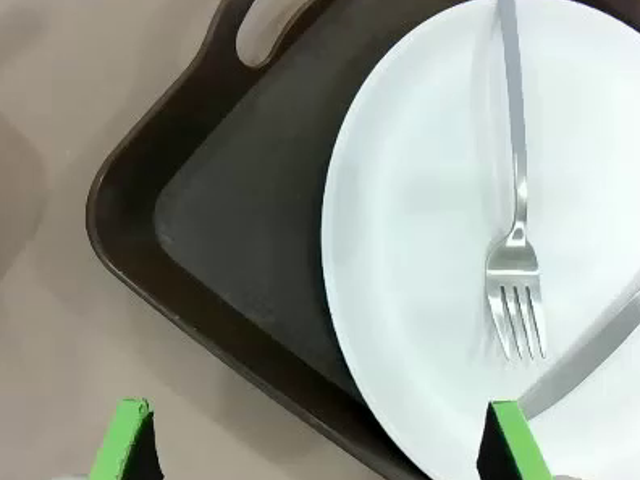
point (349, 409) camera distance	9.4 inches
point (257, 277) camera distance	9.5 inches
point (248, 353) camera distance	8.9 inches
point (362, 12) camera distance	10.6 inches
point (403, 307) camera distance	9.4 inches
point (101, 235) camera distance	8.3 inches
